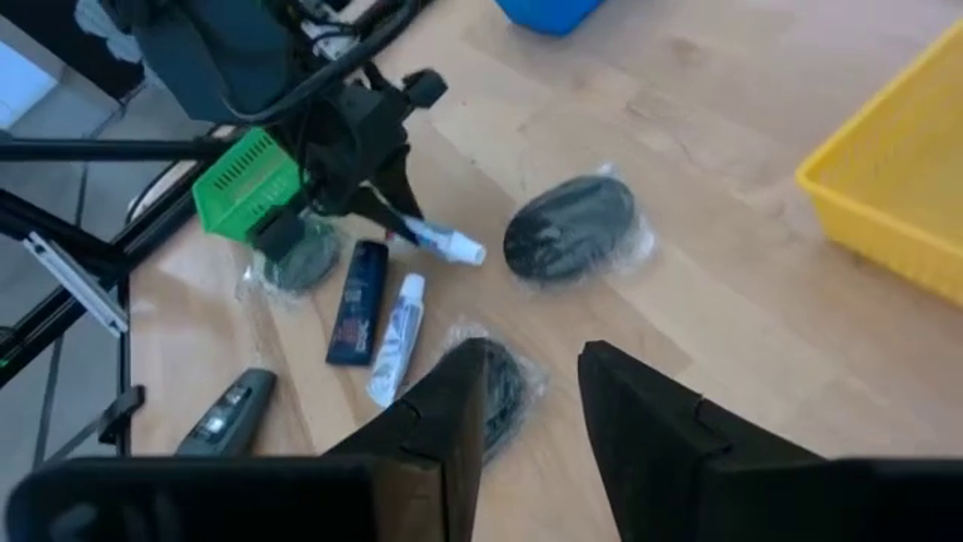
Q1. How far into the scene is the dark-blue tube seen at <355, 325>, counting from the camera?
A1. Approx. 38.2 cm

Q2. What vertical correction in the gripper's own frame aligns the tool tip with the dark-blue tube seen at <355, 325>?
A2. Down 11.5 cm

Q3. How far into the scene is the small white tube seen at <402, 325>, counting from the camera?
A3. Approx. 35.0 cm

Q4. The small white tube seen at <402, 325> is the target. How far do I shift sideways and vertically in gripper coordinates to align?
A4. Left 7.0 cm and down 10.0 cm

